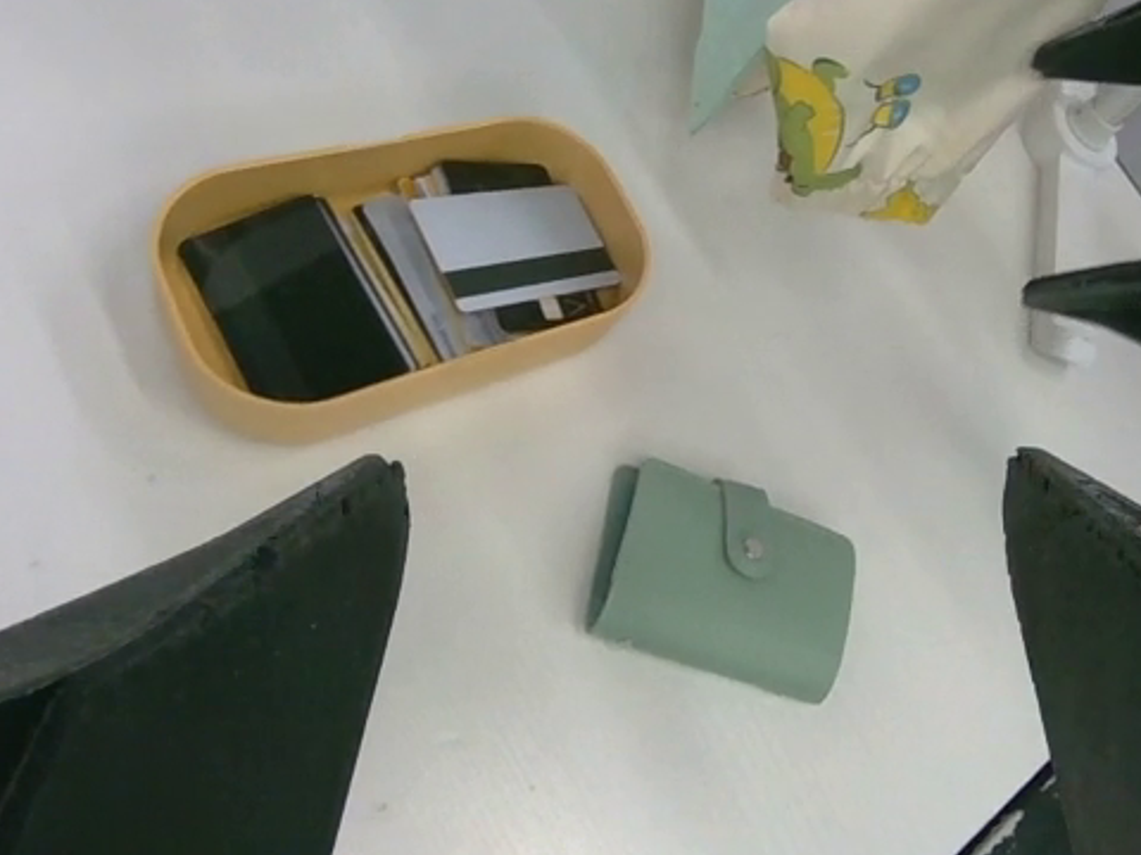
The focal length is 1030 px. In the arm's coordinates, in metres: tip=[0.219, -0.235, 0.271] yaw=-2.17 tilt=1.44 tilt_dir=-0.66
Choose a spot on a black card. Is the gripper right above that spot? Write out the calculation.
Black card: pixel (274, 271)
Where the gripper would land: (389, 756)
Error right in the picture ≈ -0.072 m
Error up in the picture ≈ 0.164 m
Picture right, in the arm's axes = (cos(yaw), sin(yaw)) = (cos(-2.17), sin(-2.17)) = (-0.564, -0.826)
Picture up, in the arm's axes = (-sin(yaw), cos(yaw)) = (0.826, -0.564)
Move = error right × picture right + error up × picture up = -0.072 × (-0.564, -0.826) + 0.164 × (0.826, -0.564) = (0.176, -0.033) m
Target = tip + move = (0.219, -0.235) + (0.176, -0.033) = (0.395, -0.268) m
Length of the move = √(0.176² + (-0.033)²) = 0.179 m
Lined up (within 0.02 m)? 0.179 ≥ 0.02, so no
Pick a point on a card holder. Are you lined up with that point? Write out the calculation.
Card holder: pixel (723, 580)
Where the gripper would land: (389, 756)
Error right in the picture ≈ 0.118 m
Error up in the picture ≈ 0.071 m
Picture right, in the arm's axes = (cos(yaw), sin(yaw)) = (cos(-2.17), sin(-2.17)) = (-0.564, -0.826)
Picture up, in the arm's axes = (-sin(yaw), cos(yaw)) = (0.826, -0.564)
Move = error right × picture right + error up × picture up = 0.118 × (-0.564, -0.826) + 0.071 × (0.826, -0.564) = (-0.008, -0.138) m
Target = tip + move = (0.219, -0.235) + (-0.008, -0.138) = (0.211, -0.373) m
Length of the move = √((-0.008)² + (-0.138)²) = 0.138 m
Lined up (within 0.02 m)? 0.138 ≥ 0.02, so no
